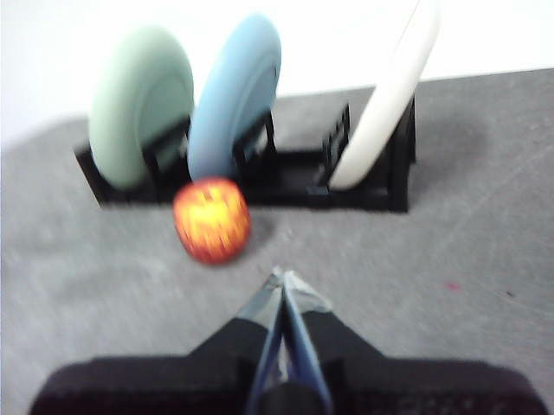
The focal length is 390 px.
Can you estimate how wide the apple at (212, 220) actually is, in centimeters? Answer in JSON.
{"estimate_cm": 6.7}
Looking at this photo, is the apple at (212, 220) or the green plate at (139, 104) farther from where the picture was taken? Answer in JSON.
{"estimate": "green plate"}
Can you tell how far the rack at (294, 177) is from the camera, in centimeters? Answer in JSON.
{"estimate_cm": 48.0}
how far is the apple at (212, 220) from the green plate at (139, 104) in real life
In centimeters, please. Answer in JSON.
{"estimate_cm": 17.6}
